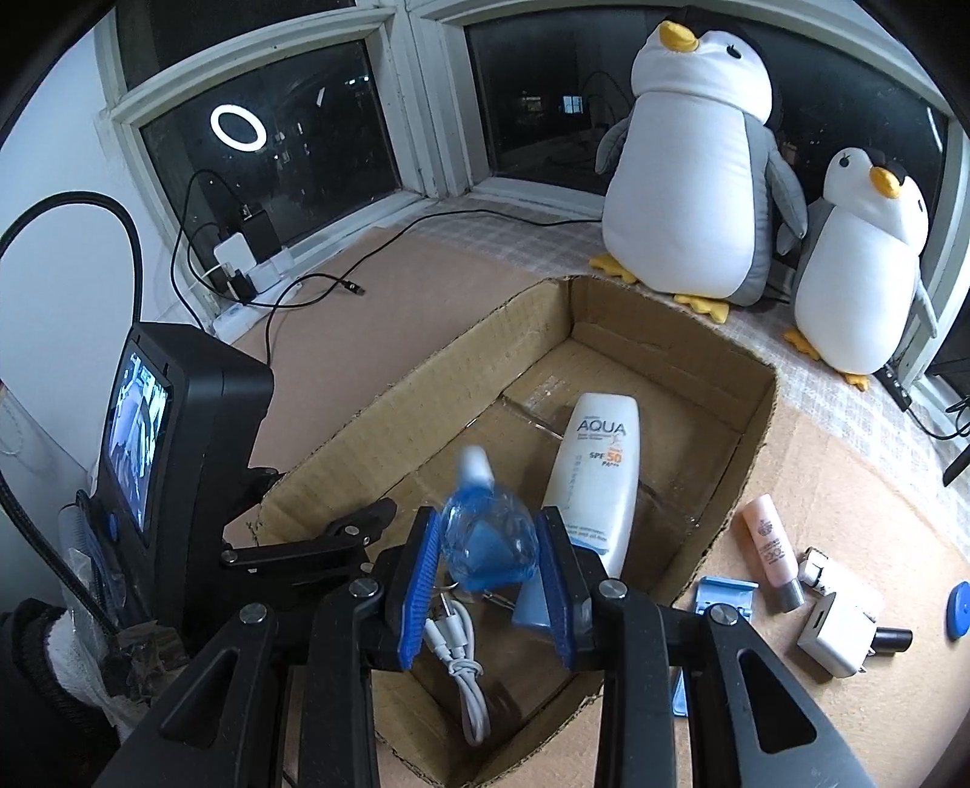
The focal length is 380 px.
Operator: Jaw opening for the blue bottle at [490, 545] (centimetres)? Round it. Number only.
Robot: 3
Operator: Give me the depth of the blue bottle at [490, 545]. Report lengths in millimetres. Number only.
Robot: 110
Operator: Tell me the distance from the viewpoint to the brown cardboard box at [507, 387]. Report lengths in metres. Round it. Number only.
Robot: 0.26
